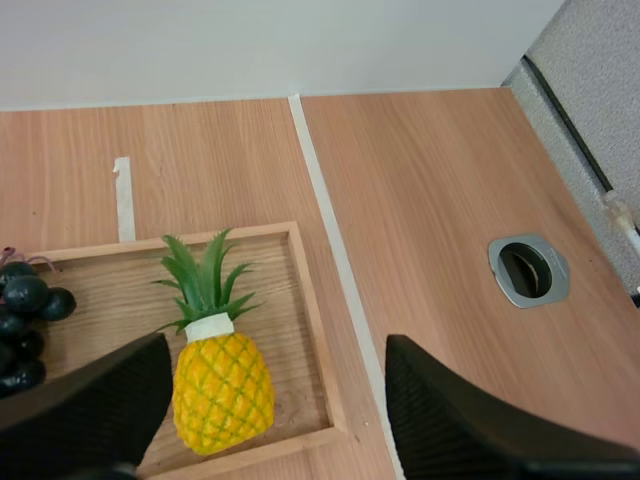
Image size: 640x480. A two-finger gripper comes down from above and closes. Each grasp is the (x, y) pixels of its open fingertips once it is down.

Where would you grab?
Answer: [[163, 379], [267, 342]]

